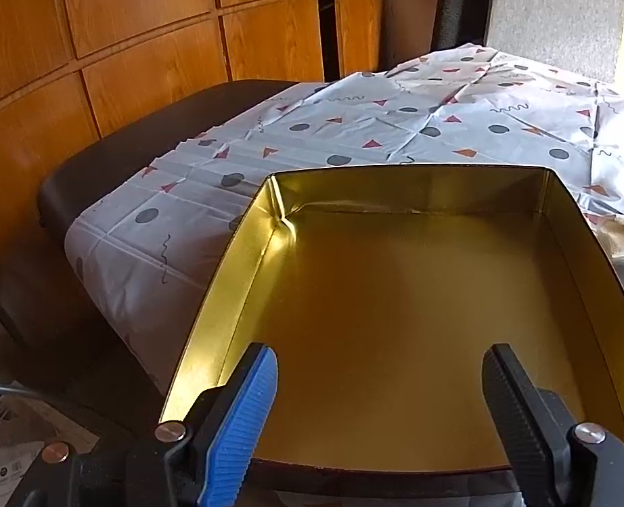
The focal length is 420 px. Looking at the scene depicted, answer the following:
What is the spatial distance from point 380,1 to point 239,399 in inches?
62.25

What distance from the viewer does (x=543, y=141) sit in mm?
484

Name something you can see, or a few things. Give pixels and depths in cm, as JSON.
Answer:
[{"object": "empty gold tin tray", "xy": [612, 281], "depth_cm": 22.5}, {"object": "dark chair", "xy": [131, 159], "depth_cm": 64.0}]

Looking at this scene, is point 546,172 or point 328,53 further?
point 328,53

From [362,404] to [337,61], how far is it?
123.8 cm

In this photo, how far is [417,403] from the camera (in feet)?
0.803

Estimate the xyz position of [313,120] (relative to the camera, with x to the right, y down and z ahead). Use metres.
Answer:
(-0.001, -0.207, 0.628)

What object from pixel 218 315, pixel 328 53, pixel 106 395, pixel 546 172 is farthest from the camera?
pixel 328 53

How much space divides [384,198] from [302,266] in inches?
4.18

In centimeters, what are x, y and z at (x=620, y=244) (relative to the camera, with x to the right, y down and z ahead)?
(27.7, -0.7, 30.1)

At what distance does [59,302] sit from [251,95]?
0.634m

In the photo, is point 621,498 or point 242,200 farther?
point 242,200

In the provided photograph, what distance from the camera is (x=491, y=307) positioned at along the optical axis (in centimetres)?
29.2

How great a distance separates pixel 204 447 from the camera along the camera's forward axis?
0.248 feet

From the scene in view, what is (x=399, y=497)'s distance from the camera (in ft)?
0.662

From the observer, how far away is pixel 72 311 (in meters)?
0.872

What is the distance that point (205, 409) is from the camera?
90mm

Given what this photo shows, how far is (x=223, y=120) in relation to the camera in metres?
0.702
